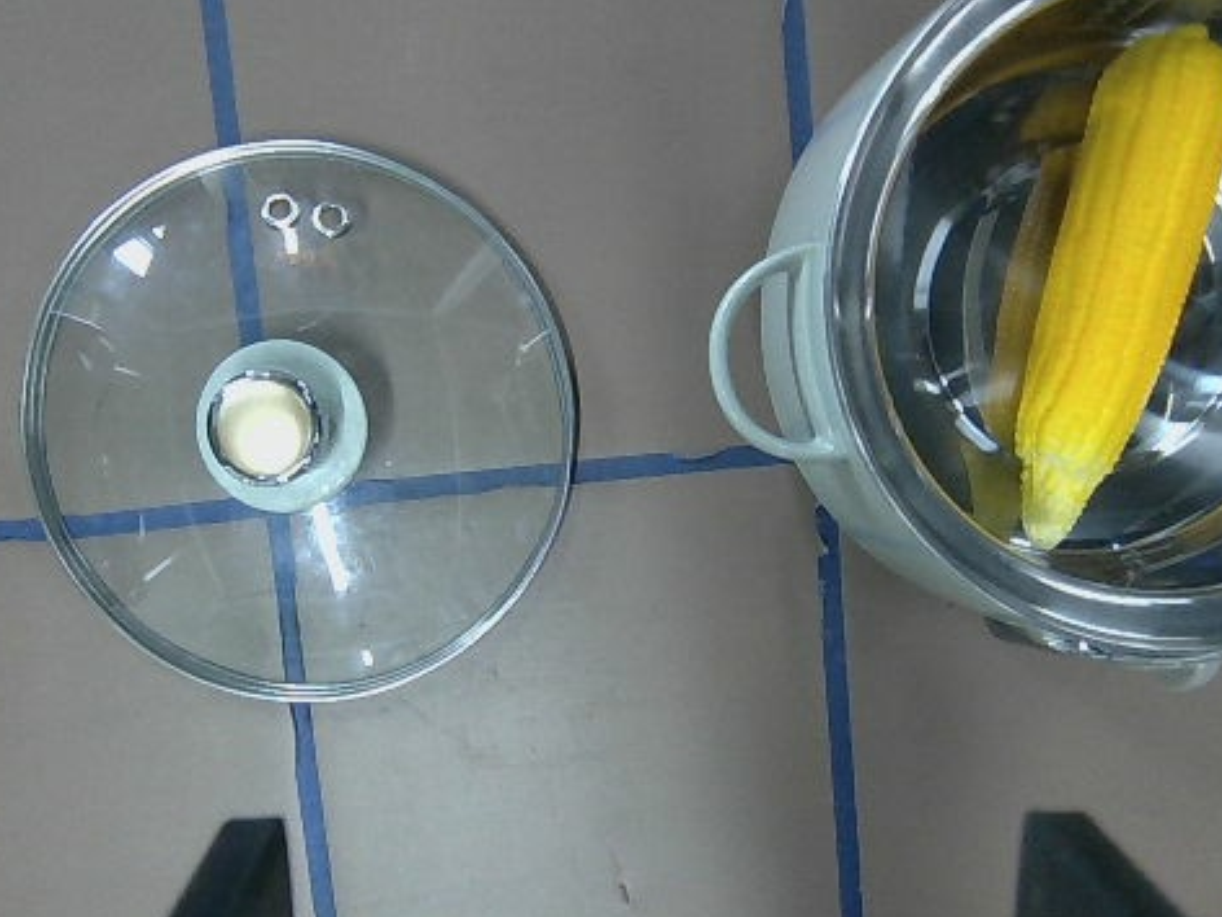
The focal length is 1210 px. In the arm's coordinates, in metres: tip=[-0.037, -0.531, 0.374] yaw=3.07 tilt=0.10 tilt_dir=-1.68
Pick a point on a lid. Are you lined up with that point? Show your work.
Lid: at (299, 413)
Where the gripper would land: (607, 553)
Error right in the image ≈ -0.117 m
Error up in the image ≈ 0.062 m
Image right, in the arm's axes = (cos(yaw), sin(yaw)) = (cos(3.07), sin(3.07)) = (-0.997, 0.072)
Image up, in the arm's axes = (-sin(yaw), cos(yaw)) = (-0.072, -0.997)
Move = error right · image right + error up · image up = -0.117 · (-0.997, 0.072) + 0.062 · (-0.072, -0.997) = (0.112, -0.070) m
New position = tip + move = (-0.037, -0.531) + (0.112, -0.070) = (0.075, -0.601) m
Distance to move = √(0.112² + (-0.070)²) = 0.132 m
Lined up (within 0.02 m)? 0.132 ≥ 0.02, so no
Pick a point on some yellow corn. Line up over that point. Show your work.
Yellow corn: at (1168, 102)
Where the gripper would land: (607, 553)
Error right in the image ≈ 0.191 m
Error up in the image ≈ 0.163 m
Image right, in the arm's axes = (cos(yaw), sin(yaw)) = (cos(3.07), sin(3.07)) = (-0.997, 0.072)
Image up, in the arm's axes = (-sin(yaw), cos(yaw)) = (-0.072, -0.997)
Move = error right · image right + error up · image up = 0.191 · (-0.997, 0.072) + 0.163 · (-0.072, -0.997) = (-0.202, -0.149) m
New position = tip + move = (-0.037, -0.531) + (-0.202, -0.149) = (-0.239, -0.680) m
Distance to move = √((-0.202)² + (-0.149)²) = 0.251 m
Lined up already (within 0.02 m)? 0.251 ≥ 0.02, so no
